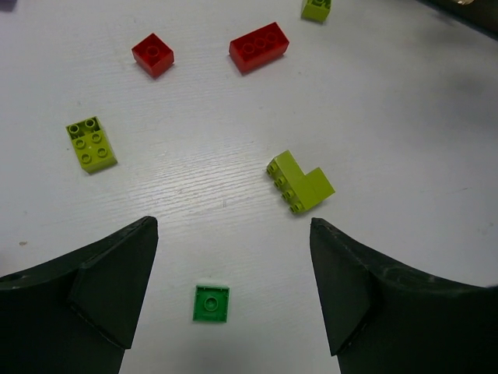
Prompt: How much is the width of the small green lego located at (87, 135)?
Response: approx. 3.1 cm

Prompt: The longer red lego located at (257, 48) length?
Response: approx. 6.8 cm

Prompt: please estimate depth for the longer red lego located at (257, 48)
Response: approx. 35.0 cm

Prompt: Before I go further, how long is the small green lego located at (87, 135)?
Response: approx. 5.2 cm

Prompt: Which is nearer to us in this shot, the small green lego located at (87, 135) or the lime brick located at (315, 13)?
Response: the small green lego

